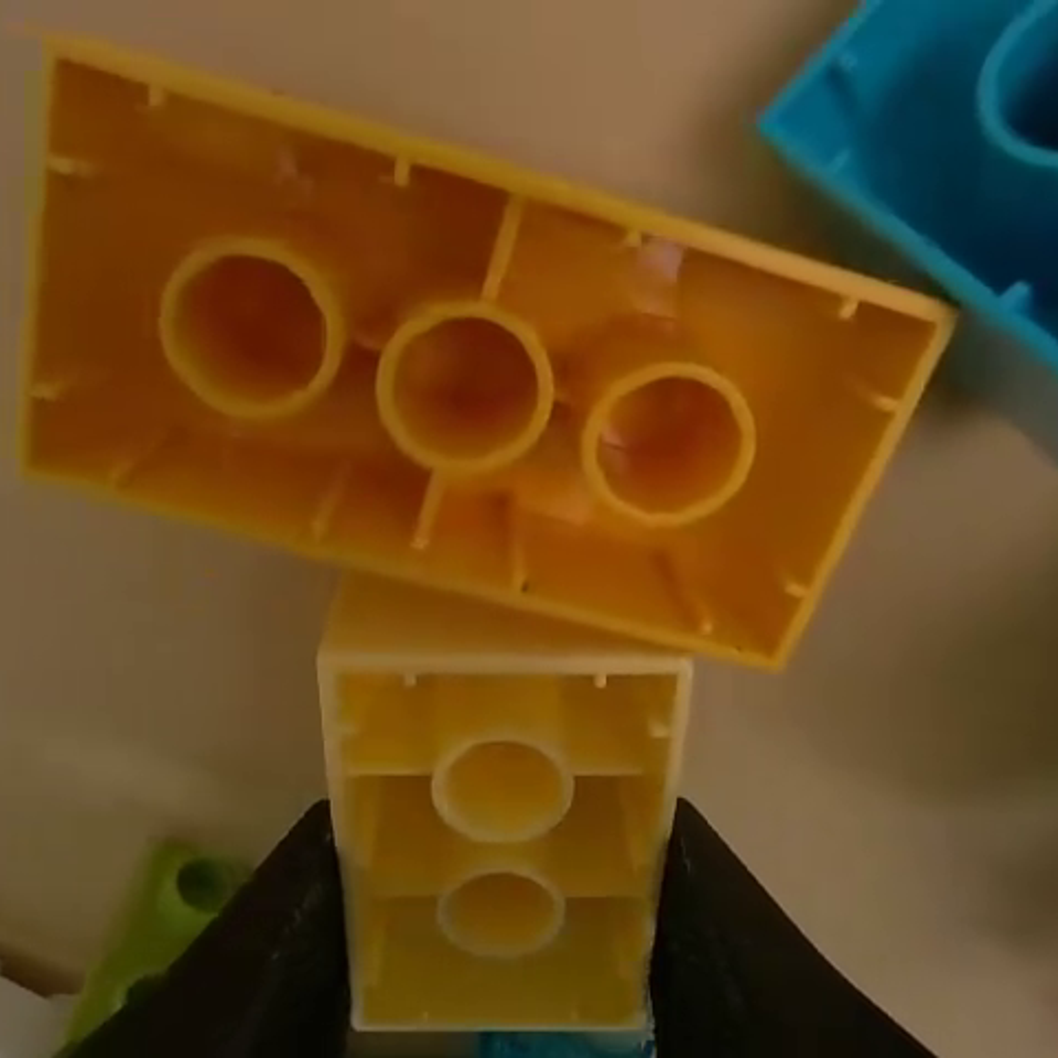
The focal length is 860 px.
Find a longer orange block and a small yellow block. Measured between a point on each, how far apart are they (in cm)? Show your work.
Longer orange block: at (344, 232), depth ≈ 6.7 cm
Small yellow block: at (503, 847), depth ≈ 8.4 cm
Gap in the image plane ≈ 5.5 cm
Depth gap = 8.4 − 6.7 = 1.7 cm
Straight-line distance = √(gap in the image plane² + depth gap²) = √(5.5² + 1.7²) = 5.8 cm
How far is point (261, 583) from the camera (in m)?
0.10
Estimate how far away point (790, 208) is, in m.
0.08
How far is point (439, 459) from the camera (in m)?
0.07
